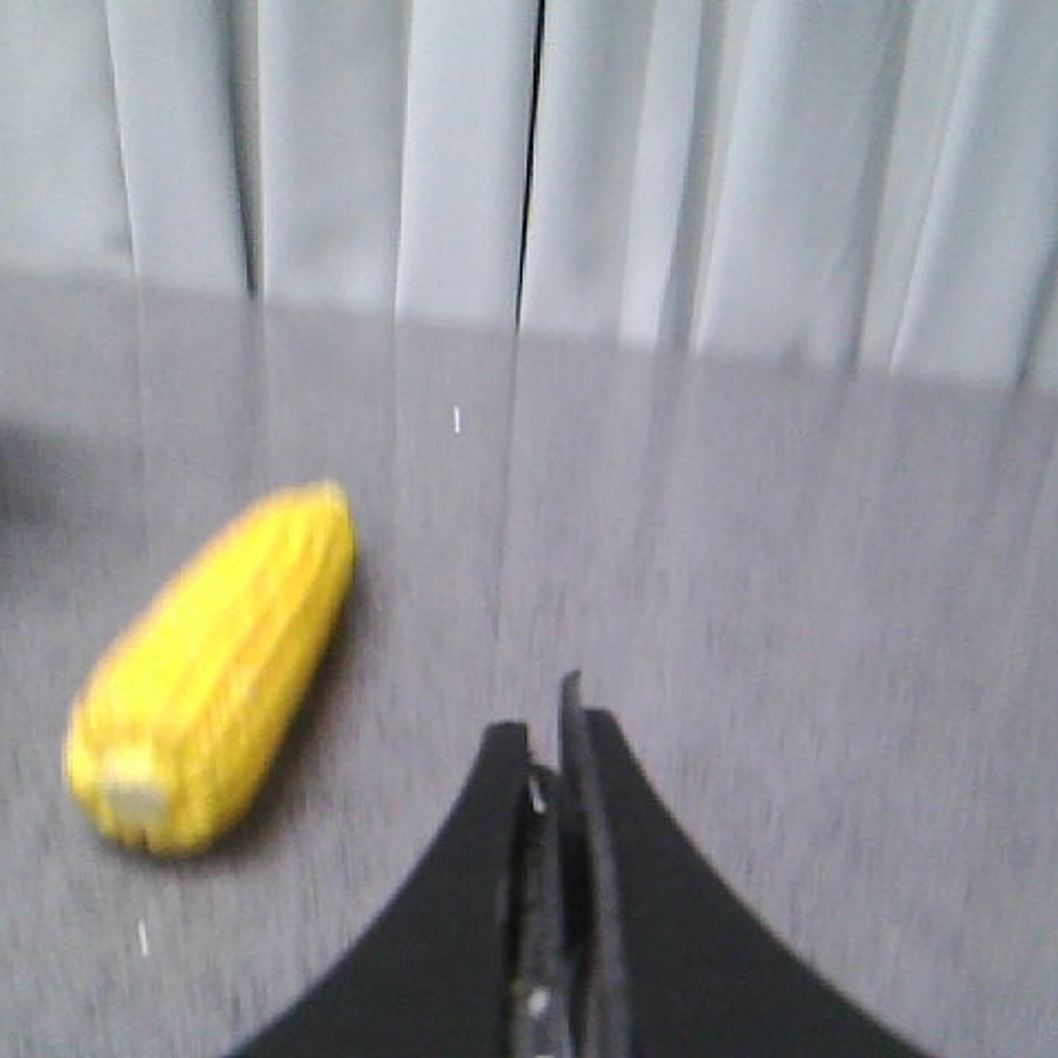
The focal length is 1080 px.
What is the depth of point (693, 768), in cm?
34.2
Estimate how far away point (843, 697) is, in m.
0.39
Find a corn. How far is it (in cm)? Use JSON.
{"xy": [184, 710], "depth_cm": 27.9}
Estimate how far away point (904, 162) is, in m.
0.72
